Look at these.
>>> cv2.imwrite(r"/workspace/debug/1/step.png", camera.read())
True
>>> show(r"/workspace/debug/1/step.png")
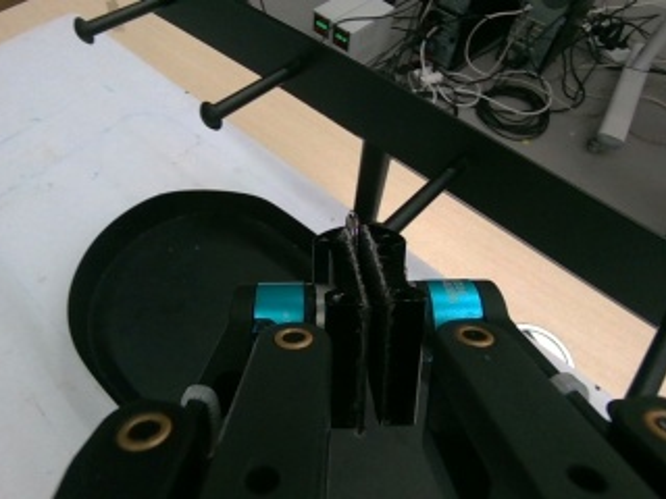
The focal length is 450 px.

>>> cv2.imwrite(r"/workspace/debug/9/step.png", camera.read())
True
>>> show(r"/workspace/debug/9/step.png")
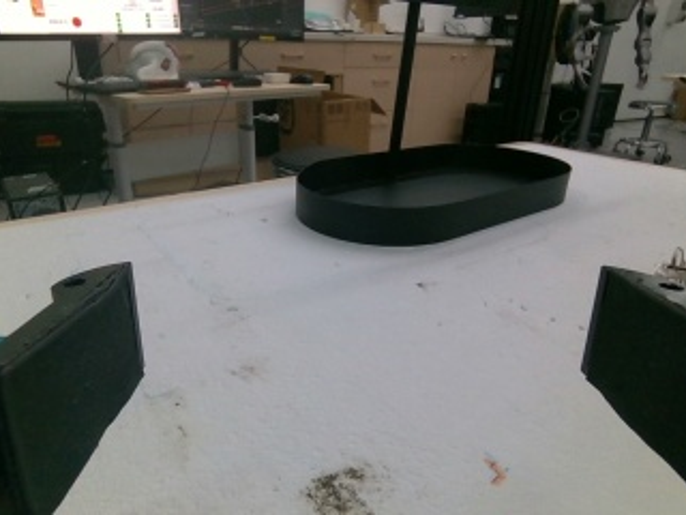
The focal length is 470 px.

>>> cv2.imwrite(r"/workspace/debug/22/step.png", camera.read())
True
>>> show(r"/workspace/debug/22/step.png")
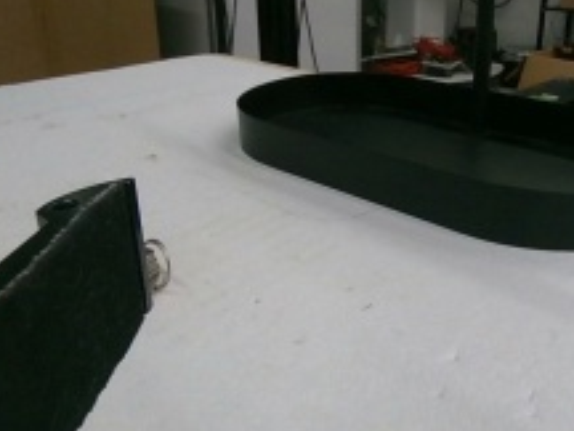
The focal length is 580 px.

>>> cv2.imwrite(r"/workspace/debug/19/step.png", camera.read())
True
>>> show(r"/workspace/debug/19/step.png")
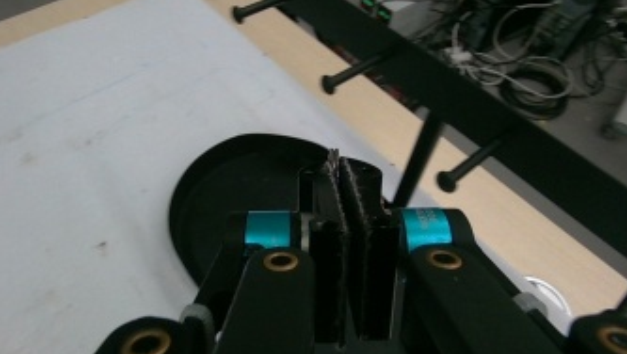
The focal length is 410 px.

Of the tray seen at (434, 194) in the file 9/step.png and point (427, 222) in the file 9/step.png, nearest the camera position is point (427, 222) in the file 9/step.png.
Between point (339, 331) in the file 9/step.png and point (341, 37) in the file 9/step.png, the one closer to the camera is point (339, 331) in the file 9/step.png.
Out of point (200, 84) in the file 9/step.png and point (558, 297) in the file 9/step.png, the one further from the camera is point (200, 84) in the file 9/step.png.
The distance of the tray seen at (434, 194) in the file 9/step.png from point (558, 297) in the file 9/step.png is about 22.4 centimeters.
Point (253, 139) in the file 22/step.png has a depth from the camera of 37.5 centimeters.
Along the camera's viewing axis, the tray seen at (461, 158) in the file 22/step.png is 36.5 centimeters out.
